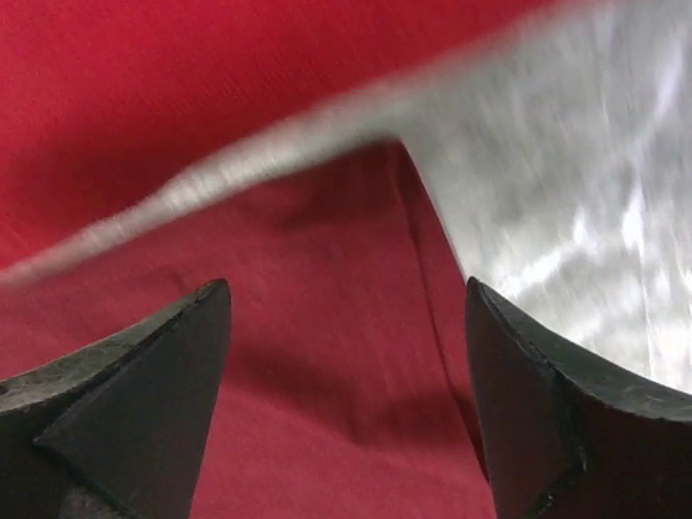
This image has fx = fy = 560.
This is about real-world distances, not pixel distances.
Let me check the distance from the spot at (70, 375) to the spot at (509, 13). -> Roughly 0.132 m.
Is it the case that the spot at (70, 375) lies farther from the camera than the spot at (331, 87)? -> No.
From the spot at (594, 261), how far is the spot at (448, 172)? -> Roughly 0.055 m.
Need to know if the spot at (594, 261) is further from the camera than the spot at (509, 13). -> Yes.
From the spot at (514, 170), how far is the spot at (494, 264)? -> Roughly 0.031 m.
